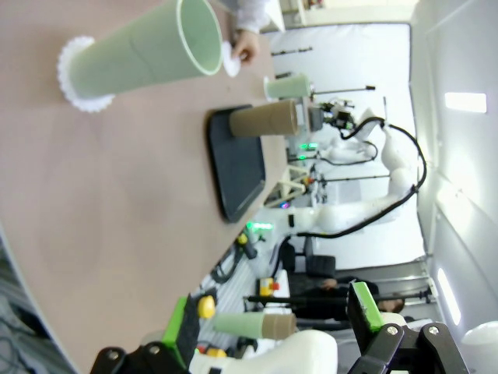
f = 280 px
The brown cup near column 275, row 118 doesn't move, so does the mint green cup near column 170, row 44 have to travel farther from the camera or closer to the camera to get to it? farther
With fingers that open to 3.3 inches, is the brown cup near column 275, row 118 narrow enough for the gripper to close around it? Yes.
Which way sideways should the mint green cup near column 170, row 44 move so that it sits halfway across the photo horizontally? right
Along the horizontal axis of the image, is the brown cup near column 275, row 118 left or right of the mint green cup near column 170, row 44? right
